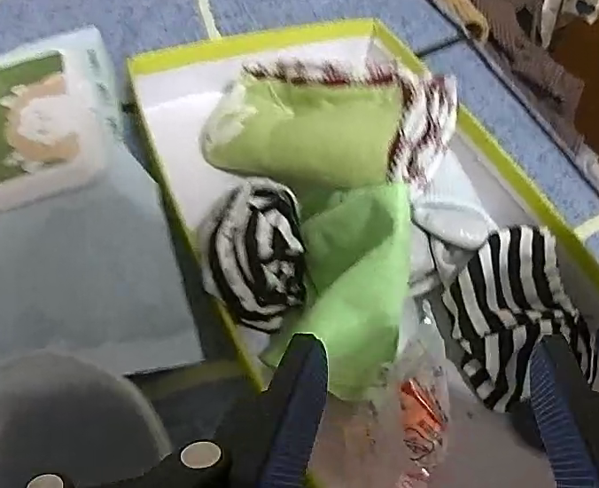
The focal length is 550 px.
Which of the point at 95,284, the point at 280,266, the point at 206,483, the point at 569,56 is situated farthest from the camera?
the point at 569,56

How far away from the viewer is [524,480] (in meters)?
0.190

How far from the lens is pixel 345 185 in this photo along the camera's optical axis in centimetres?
19.7

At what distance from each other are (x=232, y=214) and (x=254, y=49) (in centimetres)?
12.8

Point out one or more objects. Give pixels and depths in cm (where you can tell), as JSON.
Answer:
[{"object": "crinkly plastic packet", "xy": [415, 432], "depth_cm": 16.4}, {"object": "clear bowl", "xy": [51, 432]}]

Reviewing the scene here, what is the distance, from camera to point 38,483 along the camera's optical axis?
0.250 feet

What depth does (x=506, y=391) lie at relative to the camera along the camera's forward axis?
0.661ft

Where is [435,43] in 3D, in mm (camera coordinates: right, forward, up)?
(89, 345, 137)

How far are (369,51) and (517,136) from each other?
105 mm

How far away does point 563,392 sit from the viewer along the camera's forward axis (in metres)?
0.089

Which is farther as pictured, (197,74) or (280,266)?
(197,74)

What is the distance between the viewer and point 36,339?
0.162 meters

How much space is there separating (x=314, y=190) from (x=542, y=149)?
16.3 cm

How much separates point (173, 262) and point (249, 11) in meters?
0.239

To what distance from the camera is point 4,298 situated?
155mm

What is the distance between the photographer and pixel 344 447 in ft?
0.589

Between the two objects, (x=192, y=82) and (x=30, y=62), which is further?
(x=192, y=82)

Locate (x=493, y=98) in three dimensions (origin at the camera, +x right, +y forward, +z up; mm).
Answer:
(120, 317, 92)
